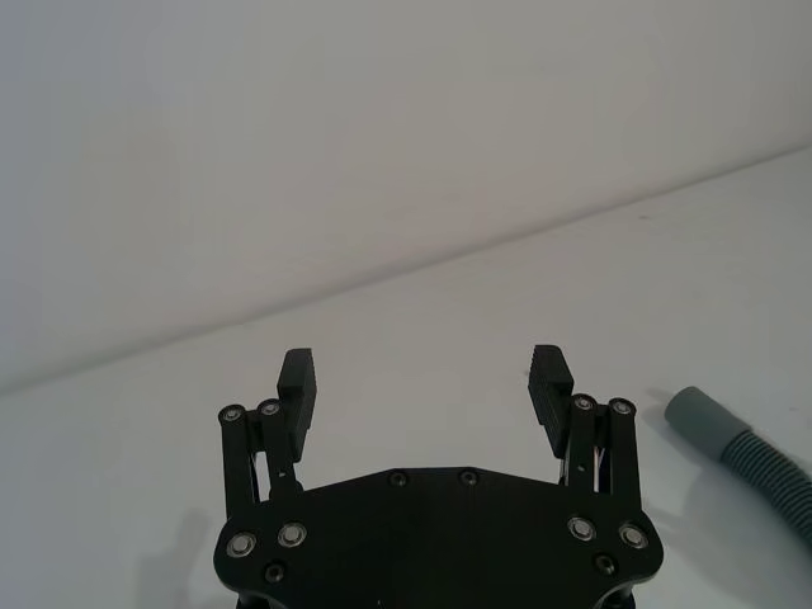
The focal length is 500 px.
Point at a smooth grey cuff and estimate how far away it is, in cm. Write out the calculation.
Position in the image: (695, 412)
Edges: (690, 442), (718, 404)
Span in pixels = sqrt((718 - 690)**2 + (442 - 404)**2) = 47 px
Physical span ~ 2.6 cm
Distance from the camera = focal length * physical span / span in pixels = 500 * 2.6 / 47 = 27.7 cm
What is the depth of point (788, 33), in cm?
51.5
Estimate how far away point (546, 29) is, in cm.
38.5
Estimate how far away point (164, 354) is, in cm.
37.8
